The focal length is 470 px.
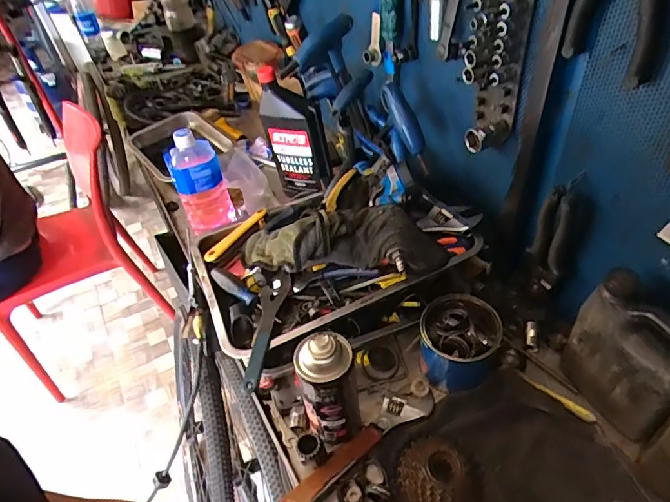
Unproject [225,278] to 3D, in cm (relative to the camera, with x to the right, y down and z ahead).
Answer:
(-16.0, 4.1, 69.4)

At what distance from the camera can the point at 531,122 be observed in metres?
0.561

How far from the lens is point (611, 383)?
530mm

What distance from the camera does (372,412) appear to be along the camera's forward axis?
627 millimetres

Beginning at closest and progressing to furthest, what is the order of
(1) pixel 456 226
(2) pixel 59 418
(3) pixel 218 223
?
(1) pixel 456 226
(3) pixel 218 223
(2) pixel 59 418

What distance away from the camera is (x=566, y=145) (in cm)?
54.5

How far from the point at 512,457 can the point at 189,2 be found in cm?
151.4

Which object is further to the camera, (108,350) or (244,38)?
(108,350)

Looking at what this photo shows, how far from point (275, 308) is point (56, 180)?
2.304 metres

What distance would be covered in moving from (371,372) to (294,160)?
429 millimetres

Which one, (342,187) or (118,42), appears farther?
(118,42)

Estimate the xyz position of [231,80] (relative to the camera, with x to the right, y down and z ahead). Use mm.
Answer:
(-272, -450, 1256)

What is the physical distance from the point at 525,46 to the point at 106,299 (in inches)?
78.90

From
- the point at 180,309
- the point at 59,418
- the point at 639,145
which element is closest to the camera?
the point at 639,145

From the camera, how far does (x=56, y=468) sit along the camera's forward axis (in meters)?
1.538

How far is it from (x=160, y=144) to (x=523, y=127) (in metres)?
0.839

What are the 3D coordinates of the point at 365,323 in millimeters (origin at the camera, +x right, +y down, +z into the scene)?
(45, 105, 679)

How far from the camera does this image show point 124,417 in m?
1.594

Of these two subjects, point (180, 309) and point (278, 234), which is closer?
point (278, 234)

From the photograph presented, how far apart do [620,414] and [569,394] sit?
0.064 m

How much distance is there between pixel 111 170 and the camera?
2559 mm

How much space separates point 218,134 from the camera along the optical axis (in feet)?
3.737

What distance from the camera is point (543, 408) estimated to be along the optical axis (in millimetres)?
581
